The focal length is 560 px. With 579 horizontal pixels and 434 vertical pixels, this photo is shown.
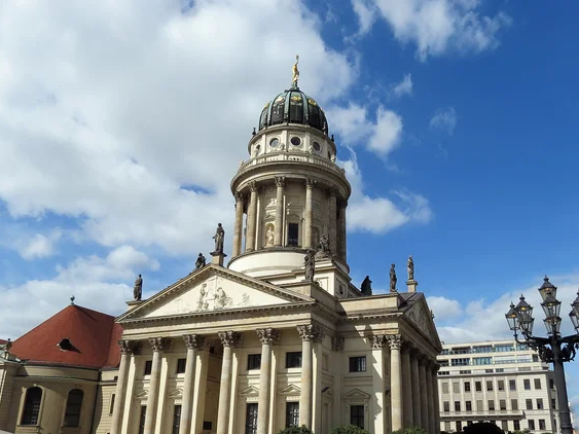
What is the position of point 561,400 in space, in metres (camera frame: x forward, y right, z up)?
(16.48, 8.00, -5.41)

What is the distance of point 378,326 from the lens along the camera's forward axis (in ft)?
141

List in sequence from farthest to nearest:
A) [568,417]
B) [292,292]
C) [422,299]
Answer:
[422,299], [292,292], [568,417]

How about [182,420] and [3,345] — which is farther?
[3,345]

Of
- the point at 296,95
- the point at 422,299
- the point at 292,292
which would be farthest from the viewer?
the point at 296,95

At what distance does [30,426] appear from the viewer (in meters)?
49.2

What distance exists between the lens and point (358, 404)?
4203 cm

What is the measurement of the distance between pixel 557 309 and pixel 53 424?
46219 millimetres

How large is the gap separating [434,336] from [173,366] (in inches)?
1026

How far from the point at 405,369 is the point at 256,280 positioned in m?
14.1

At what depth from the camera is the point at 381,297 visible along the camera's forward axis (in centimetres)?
4405

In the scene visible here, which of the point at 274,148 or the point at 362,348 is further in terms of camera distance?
the point at 274,148

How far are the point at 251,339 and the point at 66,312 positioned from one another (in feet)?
80.9

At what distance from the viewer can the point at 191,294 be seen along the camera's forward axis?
45.7 metres

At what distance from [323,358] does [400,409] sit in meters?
6.55

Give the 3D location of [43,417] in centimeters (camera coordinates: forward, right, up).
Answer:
(4974, -2165, -1763)

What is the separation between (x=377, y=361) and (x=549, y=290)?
25.4 metres

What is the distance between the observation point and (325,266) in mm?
48030

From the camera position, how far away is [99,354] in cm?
5615

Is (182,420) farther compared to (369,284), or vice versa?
(369,284)

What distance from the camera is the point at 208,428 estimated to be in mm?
44551

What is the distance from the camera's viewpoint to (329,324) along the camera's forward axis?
43.4 m

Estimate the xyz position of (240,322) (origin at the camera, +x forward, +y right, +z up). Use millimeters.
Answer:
(42751, -3750, -8012)
